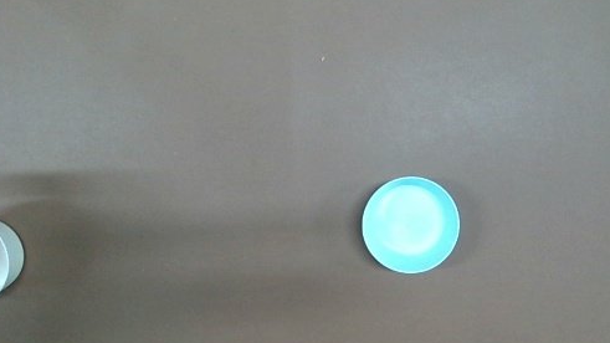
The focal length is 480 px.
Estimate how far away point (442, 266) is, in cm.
64.4
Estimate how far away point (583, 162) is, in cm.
62.3
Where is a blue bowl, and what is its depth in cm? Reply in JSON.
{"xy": [411, 224], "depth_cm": 62.8}
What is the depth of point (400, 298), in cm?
64.9
